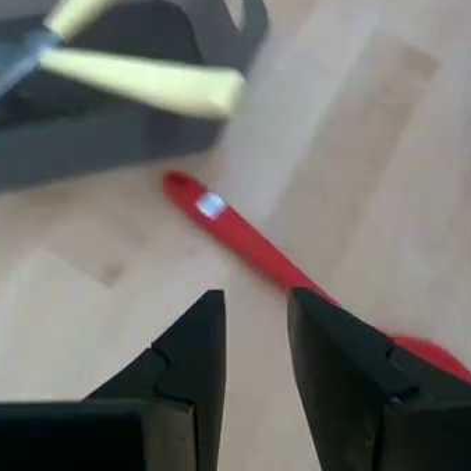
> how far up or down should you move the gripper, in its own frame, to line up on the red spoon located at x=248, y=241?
3.2 centimetres down.
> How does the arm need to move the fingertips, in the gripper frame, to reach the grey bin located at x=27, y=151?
9.6 centimetres to the left; 1.6 centimetres up; 11.0 centimetres forward.
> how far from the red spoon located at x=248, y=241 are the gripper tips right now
Around 12.3 centimetres.
